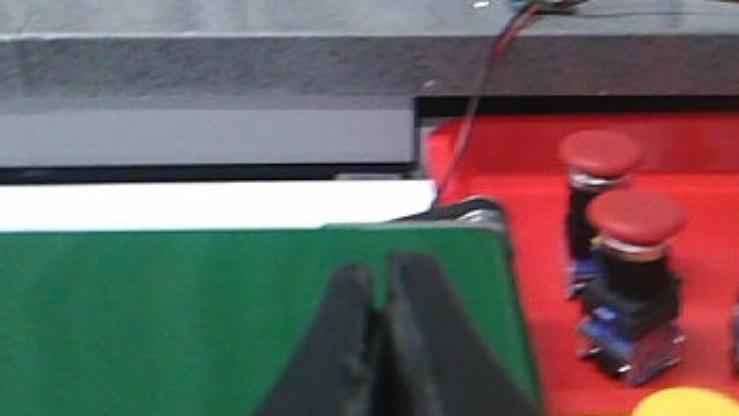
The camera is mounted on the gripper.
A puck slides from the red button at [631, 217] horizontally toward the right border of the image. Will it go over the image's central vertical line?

no

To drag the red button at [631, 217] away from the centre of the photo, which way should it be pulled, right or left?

right

